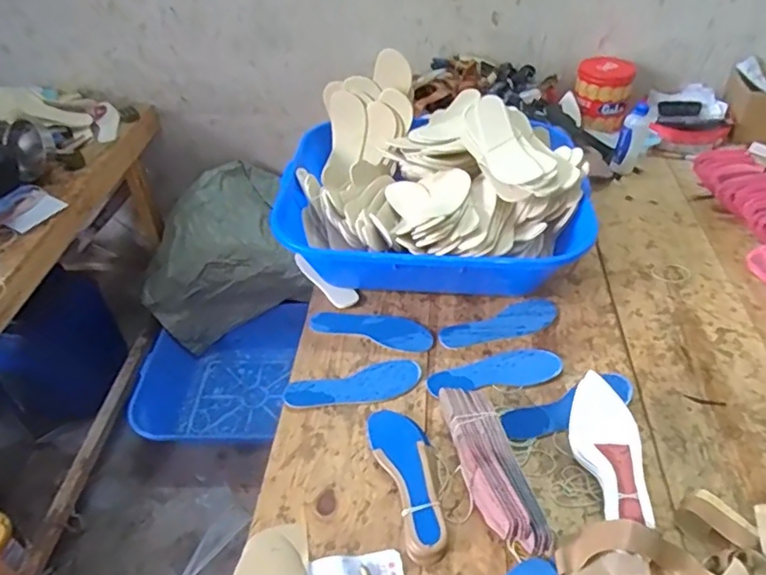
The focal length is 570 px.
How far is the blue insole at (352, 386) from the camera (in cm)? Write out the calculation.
Opposite edges: (283, 402), (421, 371)
True size ~ 24.7 cm
Size in pixels = sqrt((421 - 283)**2 + (402 - 371)**2) = 141 px
Distance from the camera = focal length * true size / size in pixels = 570 * 24.7 / 141 = 99.9 cm
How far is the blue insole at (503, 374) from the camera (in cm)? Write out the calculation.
Opposite edges: (427, 378), (563, 364)
True size ~ 24.0 cm
Size in pixels = sqrt((563 - 427)**2 + (378 - 364)**2) = 137 px
Distance from the camera = focal length * true size / size in pixels = 570 * 24.0 / 137 = 99.9 cm
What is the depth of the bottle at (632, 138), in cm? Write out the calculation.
Opposite edges: (644, 101), (619, 175)
True size ~ 19.4 cm
Size in pixels = sqrt((644 - 619)**2 + (175 - 101)**2) = 78 px
Distance from the camera = focal length * true size / size in pixels = 570 * 19.4 / 78 = 141.8 cm
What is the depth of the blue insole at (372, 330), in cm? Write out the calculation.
Opposite edges: (310, 317), (434, 340)
True size ~ 24.4 cm
Size in pixels = sqrt((434 - 310)**2 + (340 - 317)**2) = 126 px
Distance from the camera = focal length * true size / size in pixels = 570 * 24.4 / 126 = 110.4 cm
